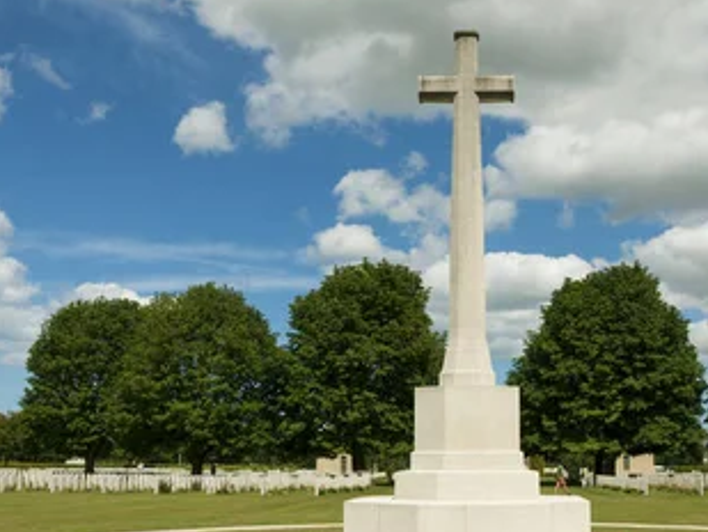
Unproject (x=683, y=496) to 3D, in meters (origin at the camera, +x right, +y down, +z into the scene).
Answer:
(13.38, 9.36, 36.77)

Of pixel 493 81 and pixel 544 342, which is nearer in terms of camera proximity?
pixel 493 81

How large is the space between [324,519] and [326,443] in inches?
928

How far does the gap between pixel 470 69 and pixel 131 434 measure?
139 feet

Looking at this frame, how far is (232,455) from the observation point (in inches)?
2005

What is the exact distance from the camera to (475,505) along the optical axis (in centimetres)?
1395

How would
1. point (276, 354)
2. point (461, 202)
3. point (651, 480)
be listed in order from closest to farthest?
point (461, 202) < point (651, 480) < point (276, 354)

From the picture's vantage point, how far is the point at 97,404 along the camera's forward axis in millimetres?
57848

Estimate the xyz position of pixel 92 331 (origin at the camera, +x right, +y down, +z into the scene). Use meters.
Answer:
(-15.66, 4.03, 59.26)

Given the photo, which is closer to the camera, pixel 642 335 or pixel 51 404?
pixel 642 335

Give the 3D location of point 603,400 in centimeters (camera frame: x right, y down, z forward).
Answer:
(1248, 671, 4597)

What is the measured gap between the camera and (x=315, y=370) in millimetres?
48040

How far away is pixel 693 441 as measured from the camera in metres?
45.3

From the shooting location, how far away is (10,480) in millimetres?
44188

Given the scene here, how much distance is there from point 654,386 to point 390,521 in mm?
34102

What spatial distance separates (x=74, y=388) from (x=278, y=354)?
49.1 ft

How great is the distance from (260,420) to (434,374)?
31.6 feet

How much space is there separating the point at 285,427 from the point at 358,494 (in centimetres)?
1056

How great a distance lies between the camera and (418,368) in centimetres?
4782

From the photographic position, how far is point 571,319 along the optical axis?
4767 centimetres

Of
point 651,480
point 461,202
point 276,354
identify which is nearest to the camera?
point 461,202

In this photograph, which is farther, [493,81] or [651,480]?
[651,480]

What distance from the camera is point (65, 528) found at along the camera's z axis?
22212 mm
